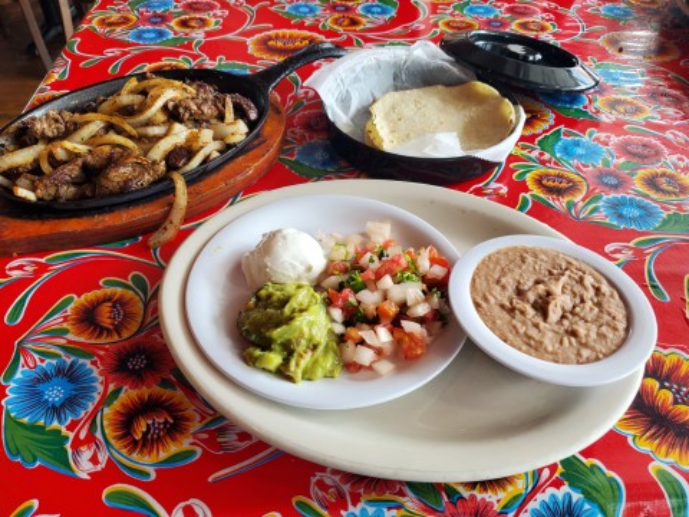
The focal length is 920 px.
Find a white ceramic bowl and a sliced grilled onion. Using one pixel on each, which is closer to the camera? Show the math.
White ceramic bowl: pixel (541, 366), depth ≈ 56.0 cm
Sliced grilled onion: pixel (172, 214), depth ≈ 70.5 cm
Compare the depths: 56.0 < 70.5
Answer: white ceramic bowl
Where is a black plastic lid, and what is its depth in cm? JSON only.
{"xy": [520, 61], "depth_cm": 84.6}
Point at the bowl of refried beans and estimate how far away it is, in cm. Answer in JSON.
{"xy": [553, 310], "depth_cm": 58.9}
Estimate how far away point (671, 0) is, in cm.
114.3
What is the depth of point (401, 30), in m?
1.033
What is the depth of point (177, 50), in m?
0.978
